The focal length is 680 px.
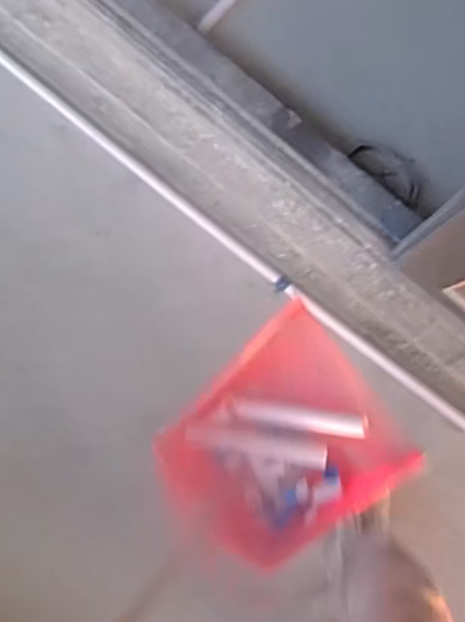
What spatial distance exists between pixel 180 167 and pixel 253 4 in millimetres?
330

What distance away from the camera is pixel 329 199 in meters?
1.25

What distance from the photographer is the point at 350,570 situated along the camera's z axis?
110.8 cm

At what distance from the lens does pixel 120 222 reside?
134.2cm

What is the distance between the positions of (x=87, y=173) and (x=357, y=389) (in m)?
0.74

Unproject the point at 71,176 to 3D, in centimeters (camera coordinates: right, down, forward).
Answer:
(-29.4, -23.7, 136.7)

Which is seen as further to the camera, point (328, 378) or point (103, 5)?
point (103, 5)

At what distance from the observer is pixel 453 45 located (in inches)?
51.51

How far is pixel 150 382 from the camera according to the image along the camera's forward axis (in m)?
1.31

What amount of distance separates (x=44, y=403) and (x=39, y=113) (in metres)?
0.54

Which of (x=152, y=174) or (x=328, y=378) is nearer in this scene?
(x=328, y=378)

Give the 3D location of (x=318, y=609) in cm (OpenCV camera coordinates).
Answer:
(14.7, 51.3, 110.4)

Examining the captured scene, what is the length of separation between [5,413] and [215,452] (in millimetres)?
588

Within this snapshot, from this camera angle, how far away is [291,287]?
128.8 centimetres

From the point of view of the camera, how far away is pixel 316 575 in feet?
3.66

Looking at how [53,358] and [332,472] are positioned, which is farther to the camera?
[53,358]

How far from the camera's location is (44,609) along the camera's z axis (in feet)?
4.21

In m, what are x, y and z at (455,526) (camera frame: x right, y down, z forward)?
(0.448, 0.433, 1.293)

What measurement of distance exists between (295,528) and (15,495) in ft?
2.18

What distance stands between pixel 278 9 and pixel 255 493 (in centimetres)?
93.1

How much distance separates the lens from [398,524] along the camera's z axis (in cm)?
128.8
